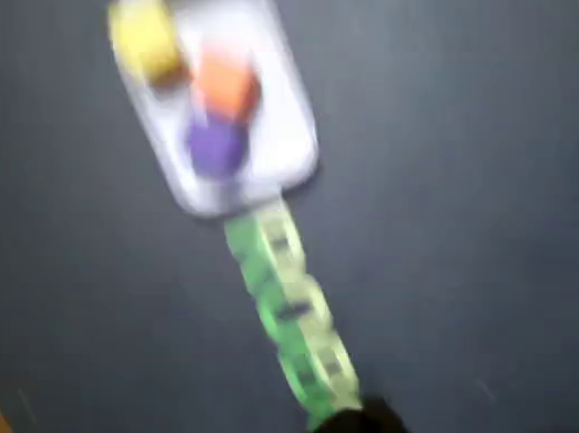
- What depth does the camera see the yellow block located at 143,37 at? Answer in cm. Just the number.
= 20.2
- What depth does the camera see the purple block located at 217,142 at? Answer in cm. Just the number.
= 21.1
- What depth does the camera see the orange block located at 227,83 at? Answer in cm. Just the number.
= 20.2
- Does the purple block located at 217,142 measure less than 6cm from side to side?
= yes
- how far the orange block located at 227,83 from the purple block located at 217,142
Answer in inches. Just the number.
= 1.2
